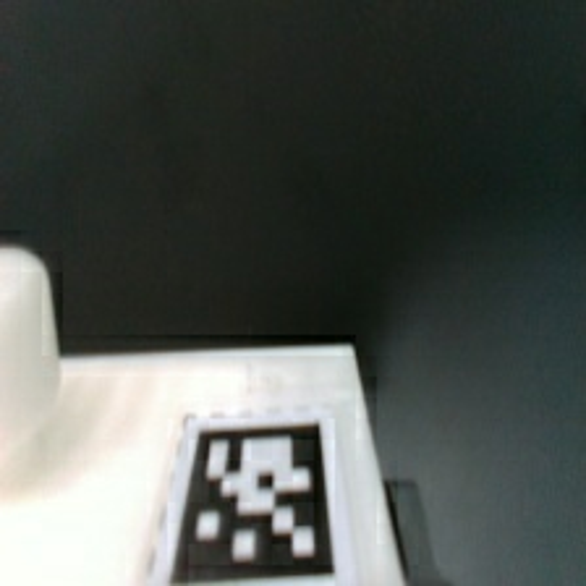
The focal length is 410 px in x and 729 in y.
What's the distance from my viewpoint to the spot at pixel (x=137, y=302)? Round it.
~10 cm
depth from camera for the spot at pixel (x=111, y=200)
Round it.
~9 cm
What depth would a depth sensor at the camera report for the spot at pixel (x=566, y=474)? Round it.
~10 cm
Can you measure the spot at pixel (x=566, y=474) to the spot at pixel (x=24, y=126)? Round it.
~14 cm
